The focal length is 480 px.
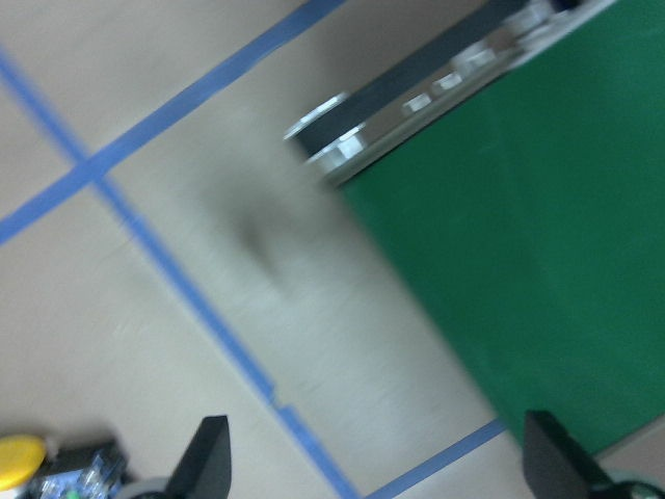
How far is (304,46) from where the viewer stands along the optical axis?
228mm

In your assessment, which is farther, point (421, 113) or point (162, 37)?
point (162, 37)

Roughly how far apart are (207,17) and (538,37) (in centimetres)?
14.5

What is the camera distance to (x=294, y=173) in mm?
239

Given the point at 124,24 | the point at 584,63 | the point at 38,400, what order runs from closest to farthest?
the point at 584,63
the point at 124,24
the point at 38,400

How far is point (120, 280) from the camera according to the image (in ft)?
0.797

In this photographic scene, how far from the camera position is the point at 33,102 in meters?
0.227

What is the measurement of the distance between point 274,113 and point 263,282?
0.084 m

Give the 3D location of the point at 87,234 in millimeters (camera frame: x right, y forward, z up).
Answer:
(-122, 238, 8)

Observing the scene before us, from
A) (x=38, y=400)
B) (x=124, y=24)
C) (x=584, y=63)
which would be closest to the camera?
(x=584, y=63)

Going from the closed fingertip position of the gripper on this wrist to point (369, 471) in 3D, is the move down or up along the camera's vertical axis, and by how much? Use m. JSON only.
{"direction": "down", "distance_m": 0.068}

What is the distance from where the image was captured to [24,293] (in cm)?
24.1

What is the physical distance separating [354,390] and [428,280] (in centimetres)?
9.6

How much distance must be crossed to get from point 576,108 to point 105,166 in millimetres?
209

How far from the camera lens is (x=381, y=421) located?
0.268 metres

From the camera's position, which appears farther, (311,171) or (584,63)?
(311,171)

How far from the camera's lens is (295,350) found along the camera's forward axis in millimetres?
257

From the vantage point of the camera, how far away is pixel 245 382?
0.259m

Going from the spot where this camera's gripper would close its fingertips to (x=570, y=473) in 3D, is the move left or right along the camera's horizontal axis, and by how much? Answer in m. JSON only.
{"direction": "right", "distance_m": 0.044}

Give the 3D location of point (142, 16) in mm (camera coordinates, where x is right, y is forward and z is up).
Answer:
(-89, 222, 109)

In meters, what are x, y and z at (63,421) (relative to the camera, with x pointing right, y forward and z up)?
(-0.145, 0.257, -0.091)

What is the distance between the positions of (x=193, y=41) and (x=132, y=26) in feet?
0.093

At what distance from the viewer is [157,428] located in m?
0.261

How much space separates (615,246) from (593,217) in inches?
0.63

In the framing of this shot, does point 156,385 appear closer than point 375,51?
No

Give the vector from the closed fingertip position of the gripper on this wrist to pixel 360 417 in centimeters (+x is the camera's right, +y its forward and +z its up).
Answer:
(0.1, 10.7, -3.5)

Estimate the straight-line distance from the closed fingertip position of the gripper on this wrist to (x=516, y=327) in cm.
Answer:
8.0
